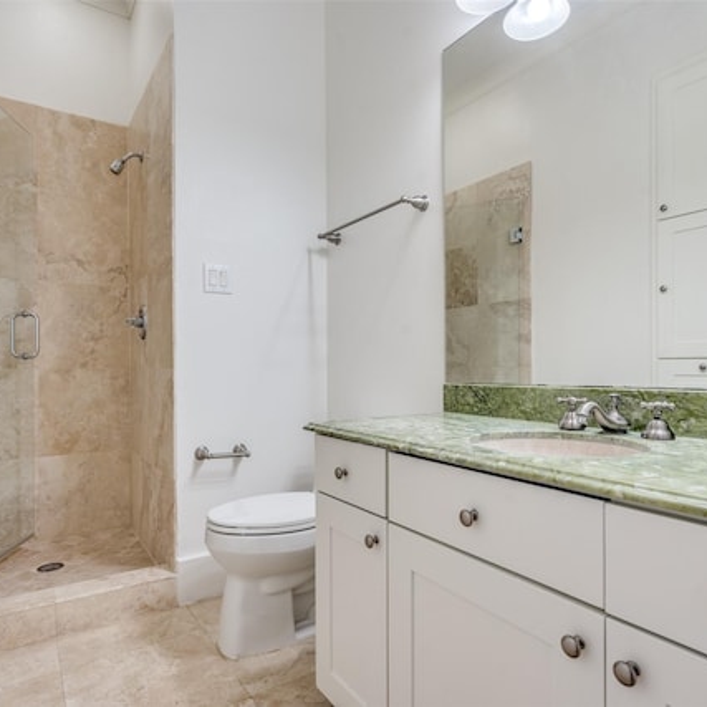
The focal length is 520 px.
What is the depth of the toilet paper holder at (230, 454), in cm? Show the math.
Endpoints: (194, 454), (250, 450)
Real size ≈ 22.3 cm
Apparent size = √((250 - 194)² + (454 - 450)²) = 56 px
Depth = focal length × real size / apparent size = 520 × 22.3 / 56 = 207.1 cm
